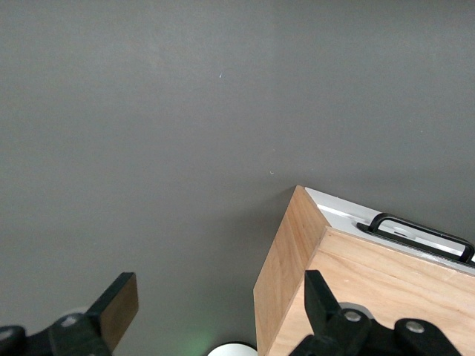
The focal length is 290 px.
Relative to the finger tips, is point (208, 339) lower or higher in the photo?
Lower.
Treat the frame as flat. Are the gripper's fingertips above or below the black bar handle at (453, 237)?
Below.
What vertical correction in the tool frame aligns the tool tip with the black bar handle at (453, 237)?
4.6 centimetres down.
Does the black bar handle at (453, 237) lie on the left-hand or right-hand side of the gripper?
Right.
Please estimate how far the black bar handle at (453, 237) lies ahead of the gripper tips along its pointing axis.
Roughly 26.4 centimetres.
